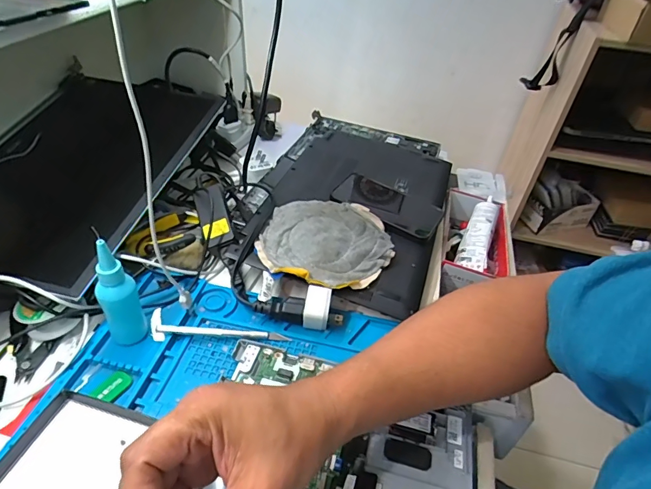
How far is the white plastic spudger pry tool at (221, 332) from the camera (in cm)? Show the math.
Edge pixels: (152, 338), (288, 338)
Real size across the line of sight: about 14.3 cm
Size in pixels = 288 - 152 = 136 px
Focal length: about 420 px
Distance = focal length * real size / size in pixels = 420 * 14.3 / 136 = 44.2 cm
